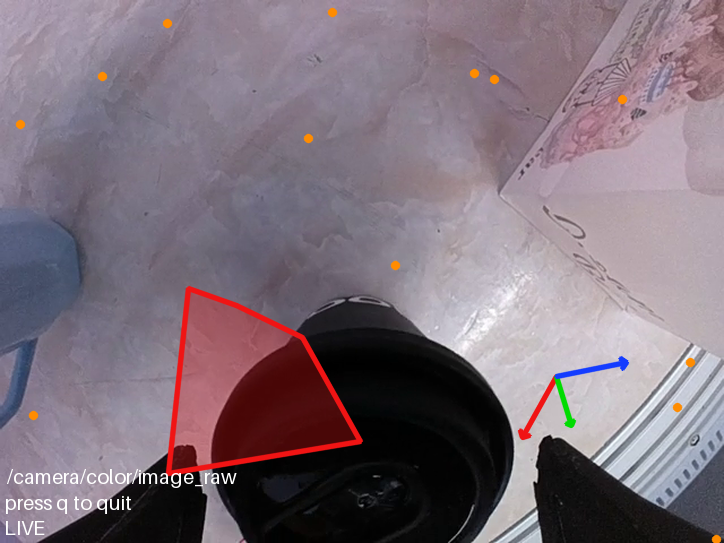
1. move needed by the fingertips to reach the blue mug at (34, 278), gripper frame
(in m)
0.167 meters to the left, 0.016 meters up, 0.075 meters forward
